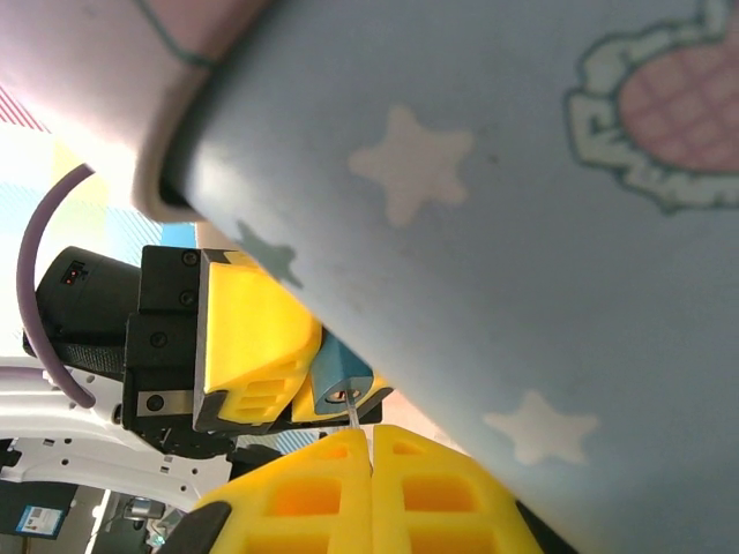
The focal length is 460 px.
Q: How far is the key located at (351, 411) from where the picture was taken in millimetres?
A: 124
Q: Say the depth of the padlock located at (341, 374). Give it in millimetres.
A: 107
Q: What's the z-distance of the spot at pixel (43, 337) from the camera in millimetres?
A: 211
